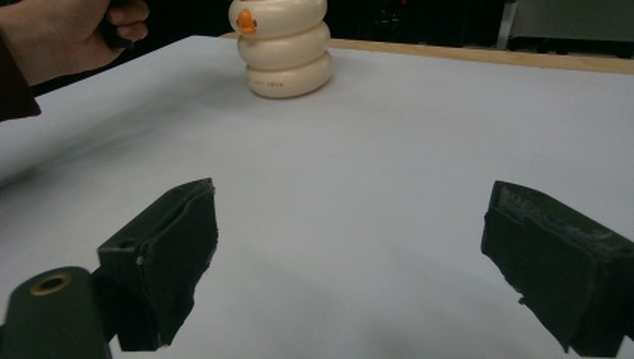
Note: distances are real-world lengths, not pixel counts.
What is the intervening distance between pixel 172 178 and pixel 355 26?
150.2cm

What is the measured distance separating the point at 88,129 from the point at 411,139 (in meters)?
0.35

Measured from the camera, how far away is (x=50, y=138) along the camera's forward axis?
1.200 ft

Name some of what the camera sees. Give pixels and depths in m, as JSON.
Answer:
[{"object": "cup", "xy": [289, 45], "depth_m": 0.321}]

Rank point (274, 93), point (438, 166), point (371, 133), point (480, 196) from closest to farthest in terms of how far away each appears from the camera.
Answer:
point (480, 196), point (438, 166), point (371, 133), point (274, 93)

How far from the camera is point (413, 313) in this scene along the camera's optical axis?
0.16m

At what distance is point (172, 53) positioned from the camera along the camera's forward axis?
0.57 metres

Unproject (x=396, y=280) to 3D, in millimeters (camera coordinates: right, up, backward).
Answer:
(42, -54, -171)

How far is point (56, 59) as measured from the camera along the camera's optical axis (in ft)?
0.86

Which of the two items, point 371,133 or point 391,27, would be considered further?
point 391,27

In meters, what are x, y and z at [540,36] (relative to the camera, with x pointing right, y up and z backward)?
(0.973, 0.619, -1.401)

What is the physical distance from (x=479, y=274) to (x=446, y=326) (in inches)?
1.40

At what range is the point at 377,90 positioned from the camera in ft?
1.14

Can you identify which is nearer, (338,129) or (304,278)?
(304,278)

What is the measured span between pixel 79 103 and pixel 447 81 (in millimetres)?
468

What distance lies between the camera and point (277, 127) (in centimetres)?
31.3

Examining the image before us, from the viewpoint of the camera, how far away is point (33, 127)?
0.40 metres

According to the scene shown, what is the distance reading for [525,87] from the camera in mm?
312
